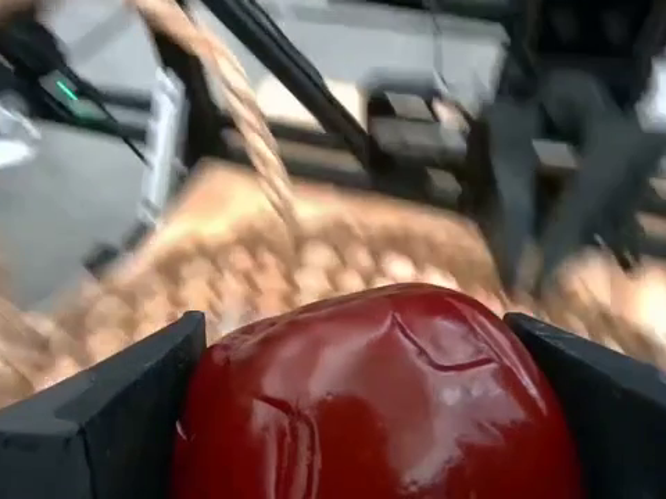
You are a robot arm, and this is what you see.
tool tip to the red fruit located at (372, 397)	3.6 cm
